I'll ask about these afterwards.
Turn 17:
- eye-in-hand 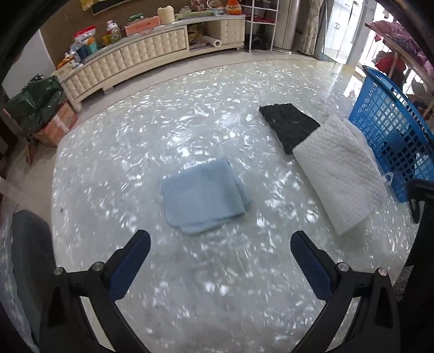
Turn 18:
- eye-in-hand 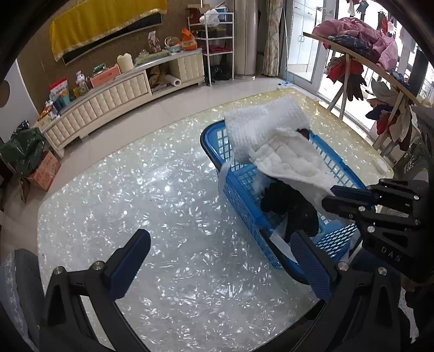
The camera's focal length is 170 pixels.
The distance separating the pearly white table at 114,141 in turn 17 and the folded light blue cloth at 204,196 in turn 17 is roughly 183 millimeters.
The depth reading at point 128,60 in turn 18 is 938 millimeters.
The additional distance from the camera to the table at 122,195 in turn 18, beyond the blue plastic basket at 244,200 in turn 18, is 158 millimeters.
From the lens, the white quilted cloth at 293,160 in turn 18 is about 187 millimeters away.
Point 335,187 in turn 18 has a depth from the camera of 141 millimeters.
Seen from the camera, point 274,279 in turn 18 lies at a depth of 235 millimeters.
